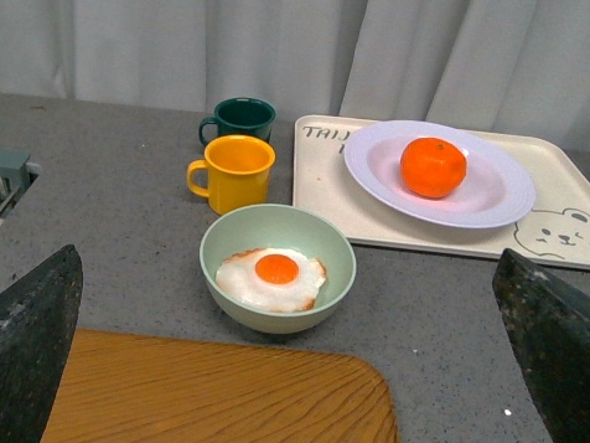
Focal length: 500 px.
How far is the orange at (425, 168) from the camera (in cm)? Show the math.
Real span ≈ 7.2 cm
Edges: (400, 168), (466, 168)
Span in the image = 466 − 400 = 66 px
Distance from the camera = focal length × real span / span in the image = 500 × 7.2 / 66 = 54.5 cm
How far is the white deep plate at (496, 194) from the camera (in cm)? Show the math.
Real span ≈ 22.7 cm
Edges: (346, 146), (534, 202)
Span in the image = √((534 − 346)² + (202 − 146)²) = 196 px
Distance from the camera = focal length × real span / span in the image = 500 × 22.7 / 196 = 57.9 cm
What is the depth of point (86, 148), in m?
0.668
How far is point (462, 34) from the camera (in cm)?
64.4
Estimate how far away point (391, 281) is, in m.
0.490
